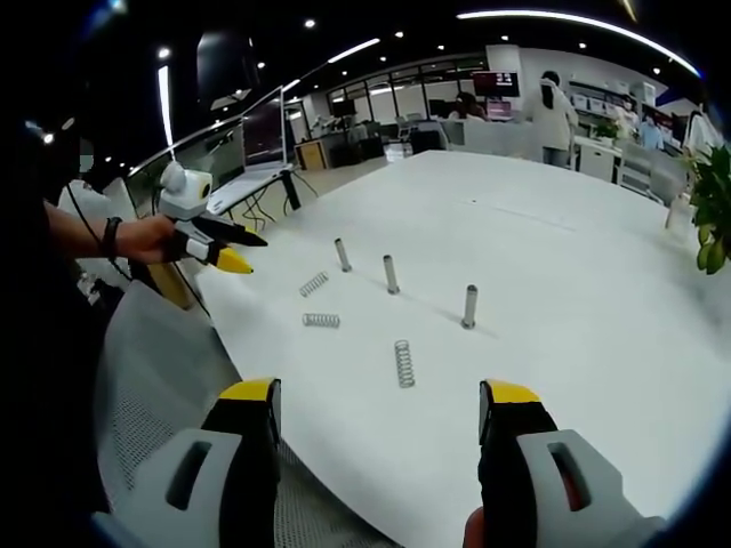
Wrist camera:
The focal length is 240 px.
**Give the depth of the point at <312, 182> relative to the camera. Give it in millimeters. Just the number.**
4074

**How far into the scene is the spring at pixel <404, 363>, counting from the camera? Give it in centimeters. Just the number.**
24.0

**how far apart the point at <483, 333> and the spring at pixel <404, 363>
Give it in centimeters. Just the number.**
9.6

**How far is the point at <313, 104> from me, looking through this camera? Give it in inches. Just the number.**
186.3

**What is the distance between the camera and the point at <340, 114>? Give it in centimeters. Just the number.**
420.2

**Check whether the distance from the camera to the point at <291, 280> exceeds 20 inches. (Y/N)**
N.

